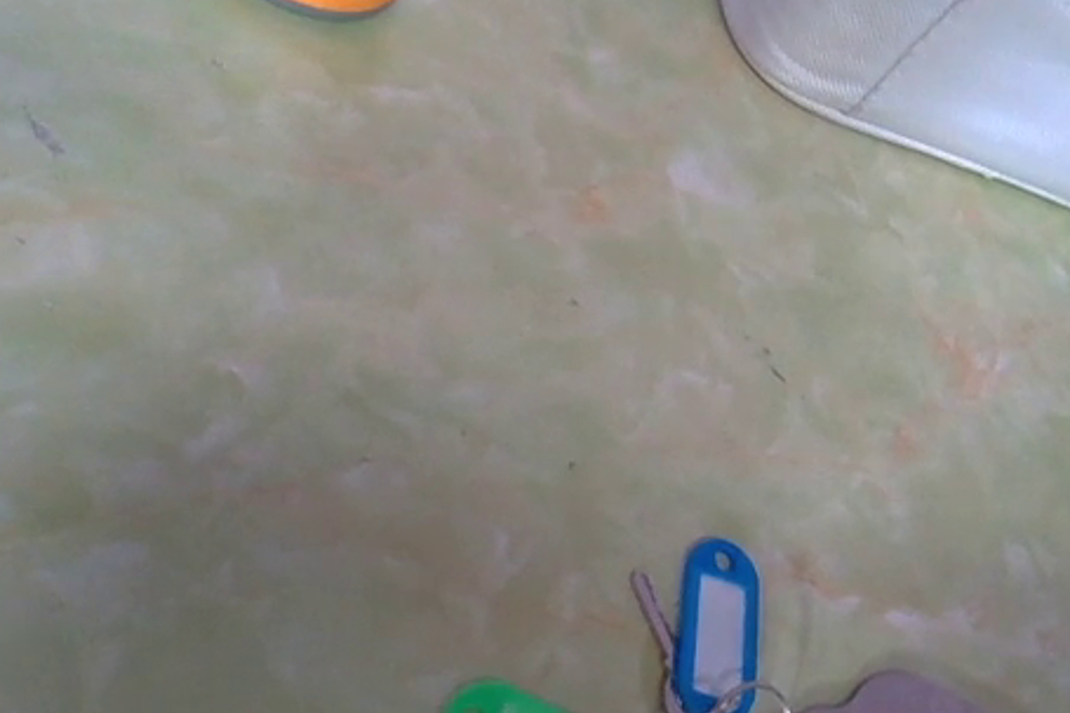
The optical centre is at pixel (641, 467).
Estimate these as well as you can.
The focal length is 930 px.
Operator: Suppose the camera sits at the origin with axes x right, y down, z forward. Where, in m, is the blue plastic tag?
Robot: 0.018, 0.048, 0.227
